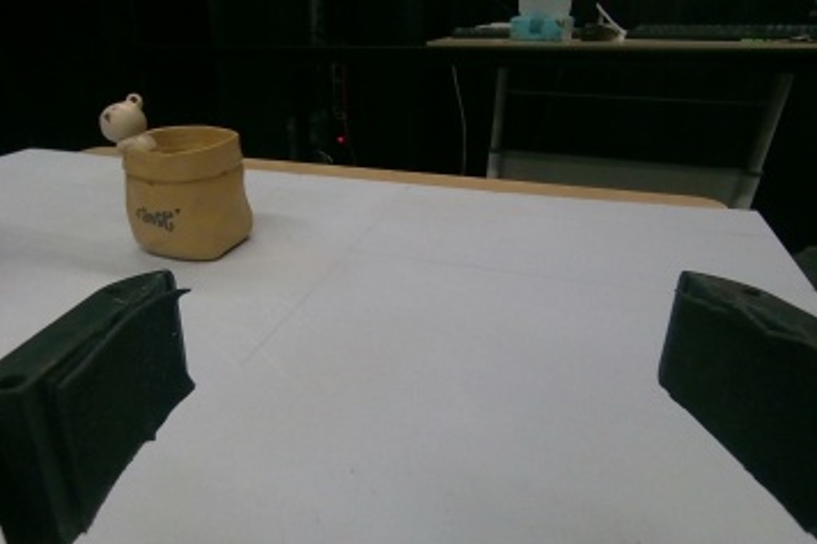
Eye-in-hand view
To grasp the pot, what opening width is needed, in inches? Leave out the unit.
3.0
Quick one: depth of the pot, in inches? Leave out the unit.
12.5
